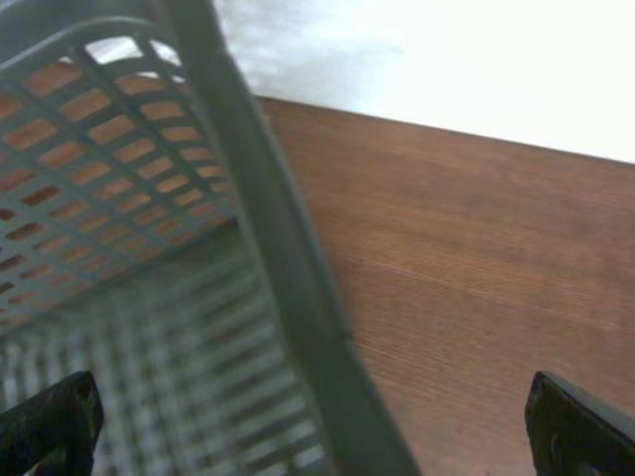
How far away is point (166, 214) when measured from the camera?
35.5cm

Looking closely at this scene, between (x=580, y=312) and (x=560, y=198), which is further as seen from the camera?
(x=560, y=198)

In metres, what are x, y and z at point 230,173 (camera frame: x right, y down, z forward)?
(-0.026, -0.019, 0.127)

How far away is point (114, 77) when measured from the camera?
0.733ft

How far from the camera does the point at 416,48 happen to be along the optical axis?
0.326 metres

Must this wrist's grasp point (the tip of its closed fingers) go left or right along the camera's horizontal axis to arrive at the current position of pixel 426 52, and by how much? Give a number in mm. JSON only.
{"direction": "right", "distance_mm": 84}

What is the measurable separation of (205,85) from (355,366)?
3.89 inches

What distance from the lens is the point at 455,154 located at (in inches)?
16.07

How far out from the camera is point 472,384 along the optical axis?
34.9 cm

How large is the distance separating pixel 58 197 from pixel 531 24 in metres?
0.333

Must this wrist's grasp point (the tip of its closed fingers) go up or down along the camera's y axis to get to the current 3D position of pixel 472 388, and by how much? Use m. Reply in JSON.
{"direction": "down", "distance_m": 0.087}

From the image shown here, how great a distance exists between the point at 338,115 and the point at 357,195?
0.093 m

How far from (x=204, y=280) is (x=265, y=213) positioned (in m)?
0.293

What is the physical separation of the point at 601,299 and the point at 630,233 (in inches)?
2.48

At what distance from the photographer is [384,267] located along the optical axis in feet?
1.284

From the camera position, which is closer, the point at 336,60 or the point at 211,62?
the point at 211,62

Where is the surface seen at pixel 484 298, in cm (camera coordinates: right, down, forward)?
(14.3, 5.1, 36.6)

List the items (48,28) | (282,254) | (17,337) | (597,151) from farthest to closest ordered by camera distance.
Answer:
1. (17,337)
2. (597,151)
3. (48,28)
4. (282,254)

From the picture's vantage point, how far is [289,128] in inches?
17.96

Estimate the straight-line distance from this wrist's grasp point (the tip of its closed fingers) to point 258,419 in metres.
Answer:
0.284

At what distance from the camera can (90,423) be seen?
0.091m

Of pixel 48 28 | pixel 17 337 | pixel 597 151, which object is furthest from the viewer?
pixel 17 337

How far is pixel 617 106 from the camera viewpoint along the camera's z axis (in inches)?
12.41

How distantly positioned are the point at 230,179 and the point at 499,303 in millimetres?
305

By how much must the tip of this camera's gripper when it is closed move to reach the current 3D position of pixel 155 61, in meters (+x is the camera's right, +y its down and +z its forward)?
(-0.082, -0.124, 0.122)

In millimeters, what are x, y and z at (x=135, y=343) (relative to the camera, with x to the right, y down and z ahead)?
(-168, 97, 394)

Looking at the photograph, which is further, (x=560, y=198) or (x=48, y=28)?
(x=560, y=198)
